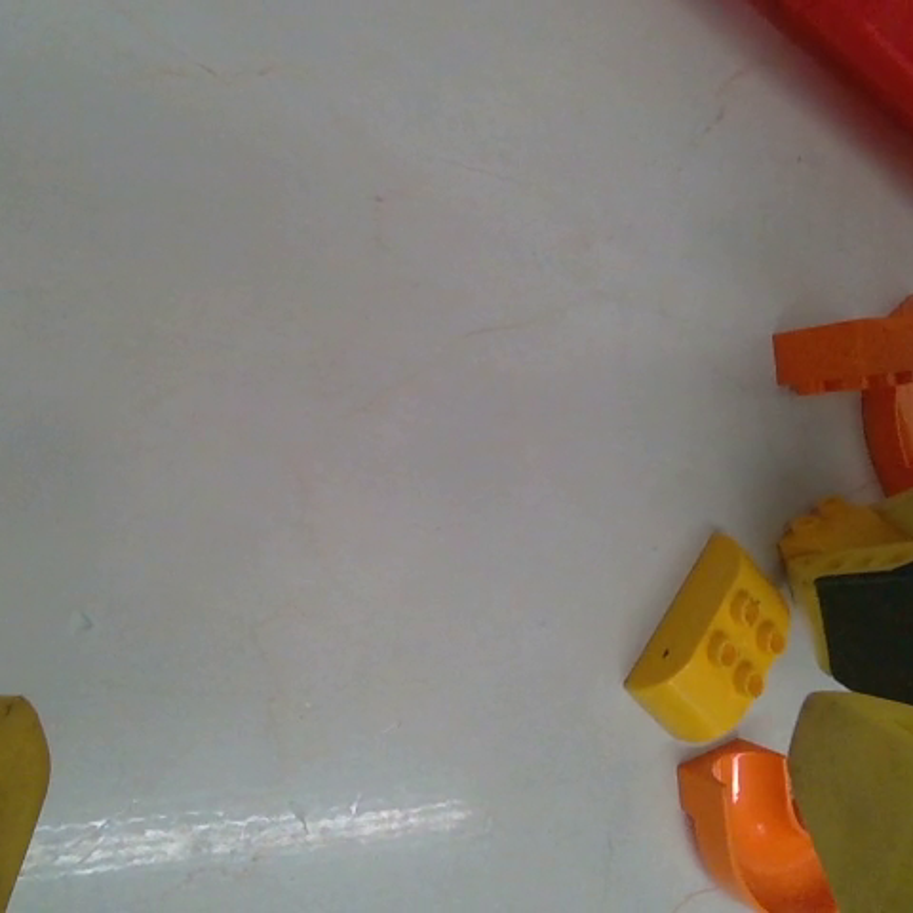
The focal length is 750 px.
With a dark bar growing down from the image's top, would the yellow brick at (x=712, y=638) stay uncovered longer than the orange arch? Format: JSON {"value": "no"}
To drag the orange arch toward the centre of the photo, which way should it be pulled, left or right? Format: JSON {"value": "left"}
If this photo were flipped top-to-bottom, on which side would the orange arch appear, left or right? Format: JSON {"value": "right"}
